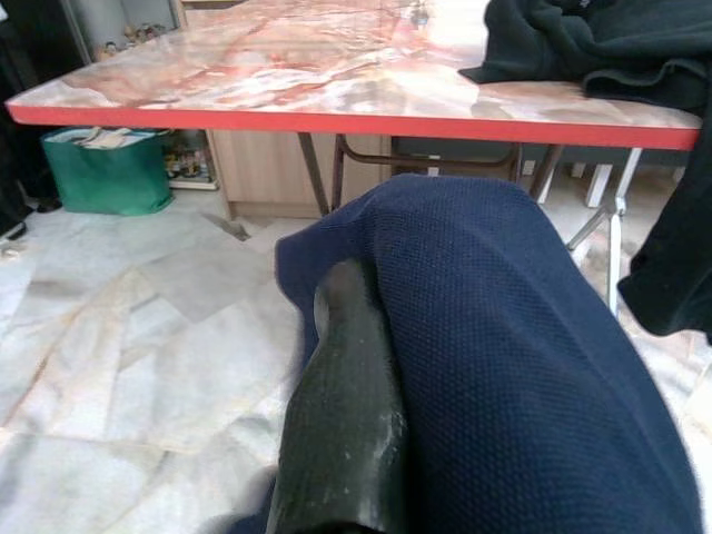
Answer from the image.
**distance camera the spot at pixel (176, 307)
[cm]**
Approx. 125.8 centimeters

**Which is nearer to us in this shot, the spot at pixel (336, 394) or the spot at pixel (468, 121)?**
The spot at pixel (336, 394)

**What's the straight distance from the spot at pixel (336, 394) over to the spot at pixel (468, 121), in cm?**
Approx. 34.6 centimeters

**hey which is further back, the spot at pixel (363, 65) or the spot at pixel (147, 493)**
The spot at pixel (147, 493)

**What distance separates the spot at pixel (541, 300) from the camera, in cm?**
Approx. 7.5 centimeters

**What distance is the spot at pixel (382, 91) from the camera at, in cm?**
Approx. 41.2 centimeters

